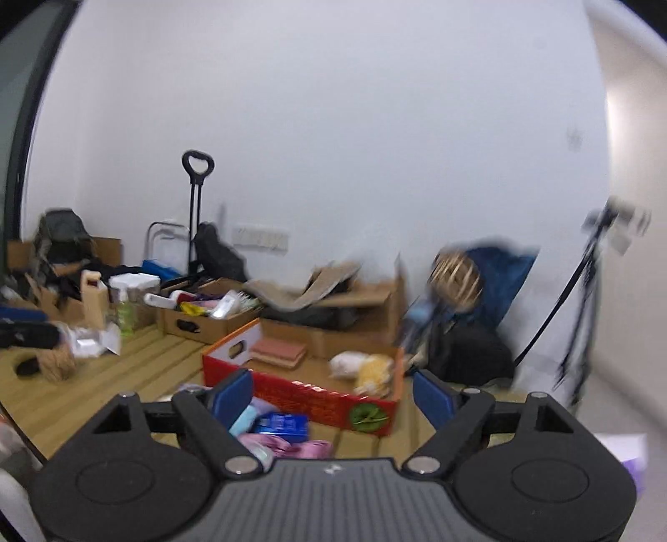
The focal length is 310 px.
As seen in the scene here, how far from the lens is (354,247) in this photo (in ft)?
3.903

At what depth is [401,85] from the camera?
1010mm

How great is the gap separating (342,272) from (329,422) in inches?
21.54

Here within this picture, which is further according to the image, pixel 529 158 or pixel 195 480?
pixel 529 158

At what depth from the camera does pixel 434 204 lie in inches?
43.13

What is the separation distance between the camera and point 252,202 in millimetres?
1228

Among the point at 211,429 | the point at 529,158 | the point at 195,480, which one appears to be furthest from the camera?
the point at 529,158

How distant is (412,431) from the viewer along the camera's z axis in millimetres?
463

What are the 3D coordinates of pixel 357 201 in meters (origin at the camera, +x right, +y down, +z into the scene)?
(0.088, -0.385, 1.150)

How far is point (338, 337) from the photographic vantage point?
0.662m

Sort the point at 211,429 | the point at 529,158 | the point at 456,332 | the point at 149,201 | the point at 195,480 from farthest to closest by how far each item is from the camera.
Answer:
the point at 149,201 → the point at 529,158 → the point at 456,332 → the point at 211,429 → the point at 195,480

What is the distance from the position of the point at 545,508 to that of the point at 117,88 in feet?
7.321

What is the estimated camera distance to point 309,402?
17.73 inches

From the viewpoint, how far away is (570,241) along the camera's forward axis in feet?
3.288

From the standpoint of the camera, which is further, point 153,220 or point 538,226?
point 153,220

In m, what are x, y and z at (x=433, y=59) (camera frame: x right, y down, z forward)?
(0.410, -1.008, 0.952)

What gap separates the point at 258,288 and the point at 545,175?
118.1 centimetres

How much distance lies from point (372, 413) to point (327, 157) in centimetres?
101.4

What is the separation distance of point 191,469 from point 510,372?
926 millimetres

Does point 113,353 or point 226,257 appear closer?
point 113,353

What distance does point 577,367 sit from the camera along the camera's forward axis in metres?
0.871

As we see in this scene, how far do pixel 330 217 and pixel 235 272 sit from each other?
0.423 m

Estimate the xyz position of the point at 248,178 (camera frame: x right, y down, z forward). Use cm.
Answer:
(-36.7, -52.1, 120.8)
